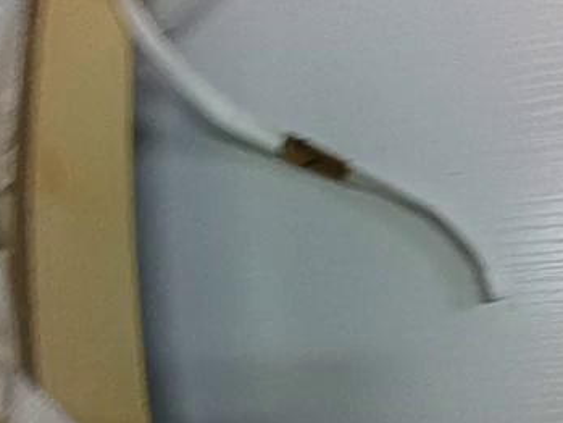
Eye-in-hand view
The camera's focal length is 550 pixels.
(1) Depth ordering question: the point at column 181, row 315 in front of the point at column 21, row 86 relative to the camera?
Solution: Nope.
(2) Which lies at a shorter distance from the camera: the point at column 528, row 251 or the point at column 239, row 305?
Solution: The point at column 528, row 251.
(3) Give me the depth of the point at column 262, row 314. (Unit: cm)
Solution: Approx. 22.2 cm.
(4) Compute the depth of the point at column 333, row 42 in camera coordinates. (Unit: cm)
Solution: Approx. 23.3 cm.
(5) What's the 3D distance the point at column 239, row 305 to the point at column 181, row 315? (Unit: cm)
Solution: Approx. 2.9 cm.
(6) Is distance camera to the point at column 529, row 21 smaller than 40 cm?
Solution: Yep.
